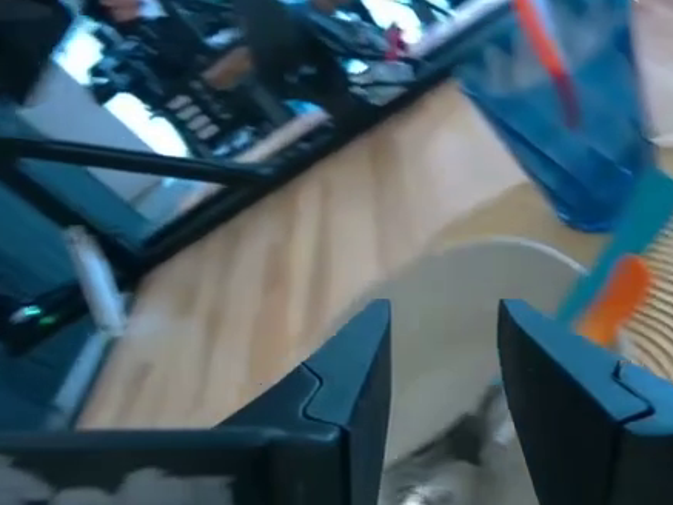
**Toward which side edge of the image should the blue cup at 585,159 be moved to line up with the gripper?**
Left.

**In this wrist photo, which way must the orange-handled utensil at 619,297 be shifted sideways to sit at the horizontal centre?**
Left.

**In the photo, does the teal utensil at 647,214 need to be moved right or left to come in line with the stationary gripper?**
Left.

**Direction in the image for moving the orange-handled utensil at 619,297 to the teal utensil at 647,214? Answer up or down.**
Up.

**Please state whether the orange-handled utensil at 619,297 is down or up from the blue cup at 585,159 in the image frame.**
Down.

